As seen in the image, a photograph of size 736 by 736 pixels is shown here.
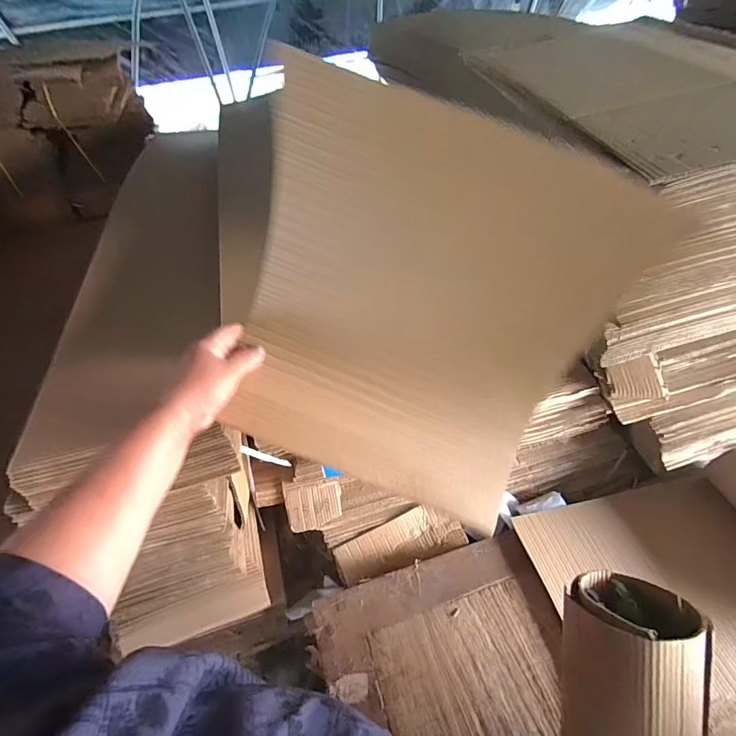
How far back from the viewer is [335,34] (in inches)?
85.22

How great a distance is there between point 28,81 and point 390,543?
6.193 feet

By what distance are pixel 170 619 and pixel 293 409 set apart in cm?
62.2

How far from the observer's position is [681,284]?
24.46 inches

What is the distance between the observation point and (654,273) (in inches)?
23.83

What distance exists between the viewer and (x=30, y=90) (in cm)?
136.1

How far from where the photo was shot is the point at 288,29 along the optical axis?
204.8 centimetres

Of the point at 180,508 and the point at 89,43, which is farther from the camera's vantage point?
the point at 89,43

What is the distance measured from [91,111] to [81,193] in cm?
40.9

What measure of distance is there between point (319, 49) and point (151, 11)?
2.758ft

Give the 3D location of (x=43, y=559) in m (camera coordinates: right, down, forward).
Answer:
(-0.249, 0.147, 0.299)

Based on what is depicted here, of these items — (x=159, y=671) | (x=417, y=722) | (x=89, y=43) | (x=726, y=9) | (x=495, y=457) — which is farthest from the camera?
(x=89, y=43)

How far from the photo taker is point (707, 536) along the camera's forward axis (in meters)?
0.887

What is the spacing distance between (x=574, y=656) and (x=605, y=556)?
0.390 metres

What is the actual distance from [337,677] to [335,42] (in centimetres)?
281.7

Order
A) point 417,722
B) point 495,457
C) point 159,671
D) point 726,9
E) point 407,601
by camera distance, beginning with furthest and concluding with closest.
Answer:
1. point 726,9
2. point 407,601
3. point 417,722
4. point 495,457
5. point 159,671

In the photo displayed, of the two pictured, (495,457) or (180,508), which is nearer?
(495,457)

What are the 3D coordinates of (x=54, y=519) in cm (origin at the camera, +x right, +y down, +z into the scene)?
(-25.5, 12.4, 31.8)

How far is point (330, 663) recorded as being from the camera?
68.8cm

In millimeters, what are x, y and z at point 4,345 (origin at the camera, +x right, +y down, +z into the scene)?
(-1614, -98, 1732)

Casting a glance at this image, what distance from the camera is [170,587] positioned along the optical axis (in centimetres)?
73.2

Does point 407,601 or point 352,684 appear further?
point 407,601

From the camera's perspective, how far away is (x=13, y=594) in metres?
0.280
